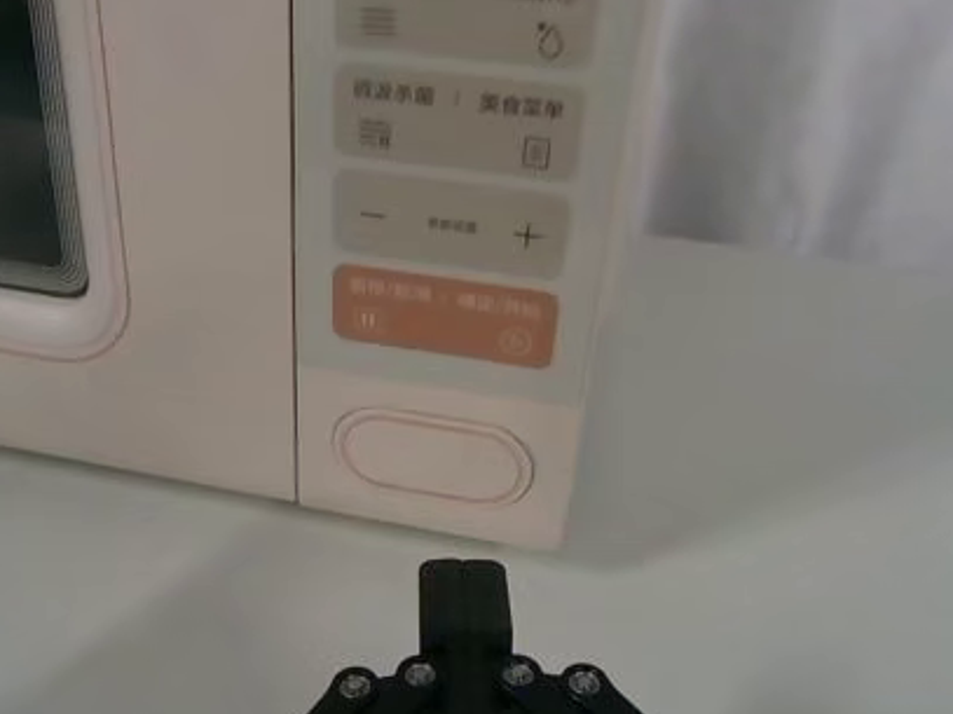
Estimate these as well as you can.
**What's the biggest dimension of the orange rectangular key at column 446, row 319? Measure in centimetres.**
Approximately 5.9 centimetres.

**How much distance lies between the orange rectangular key at column 446, row 319 and the large cream oval push button at column 436, row 455, point to point? Measure in centimetres.**
Approximately 4.5 centimetres.

**Along its longest axis, how long is the large cream oval push button at column 436, row 455? Measure in centimetres.**
Approximately 5.7 centimetres.

